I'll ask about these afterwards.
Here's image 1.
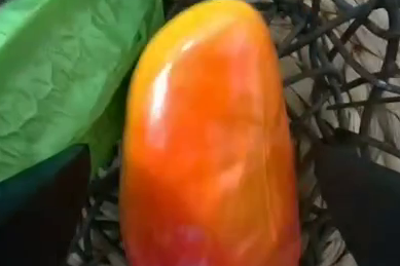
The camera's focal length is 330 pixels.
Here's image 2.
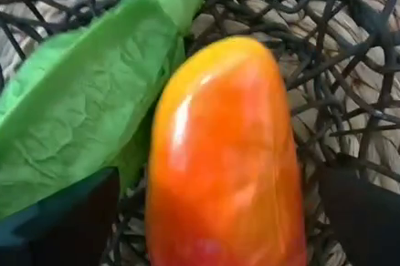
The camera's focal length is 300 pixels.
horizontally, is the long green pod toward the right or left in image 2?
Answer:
left
